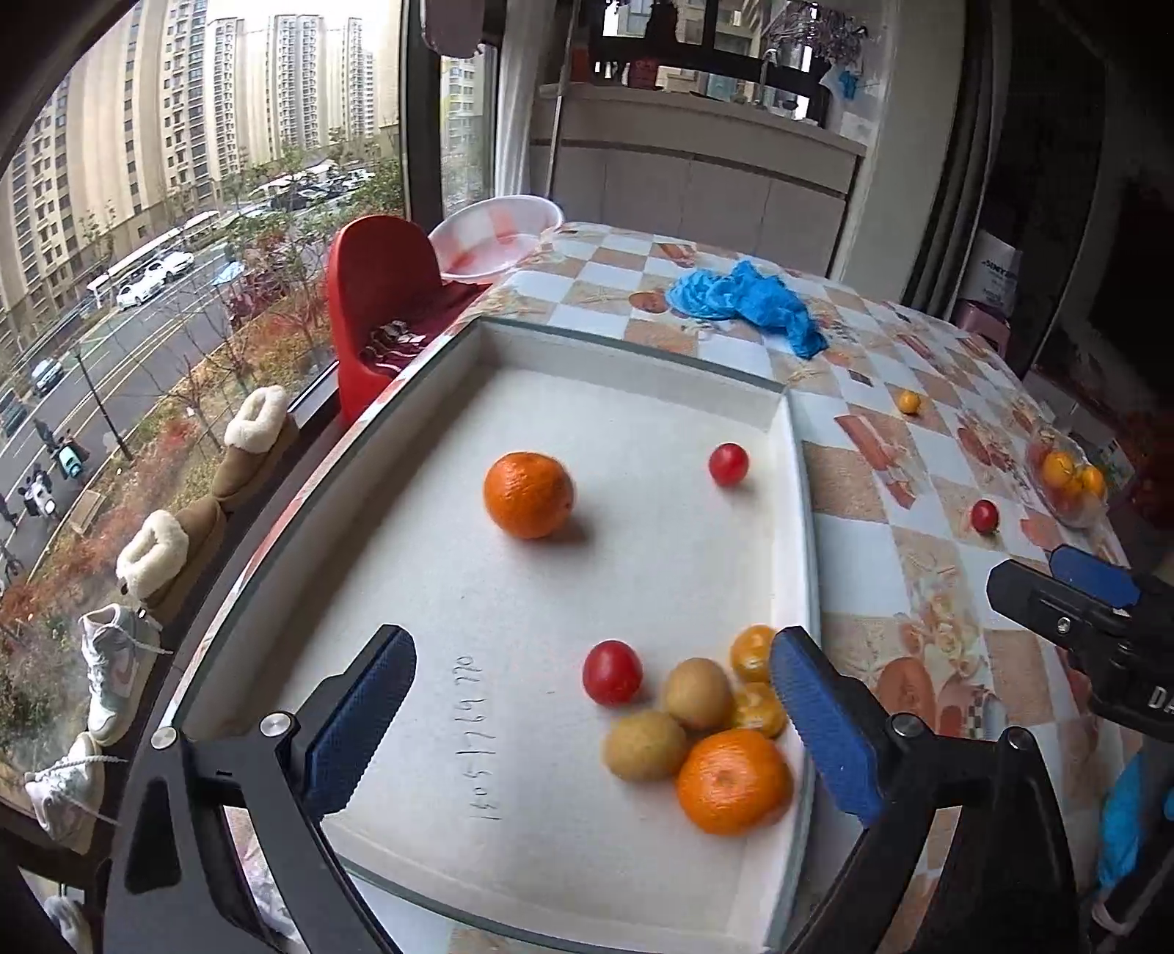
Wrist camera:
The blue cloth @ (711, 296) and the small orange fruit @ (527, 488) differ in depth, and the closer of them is the small orange fruit.
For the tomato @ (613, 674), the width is 0.021 meters.
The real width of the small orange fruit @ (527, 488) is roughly 0.038 meters.
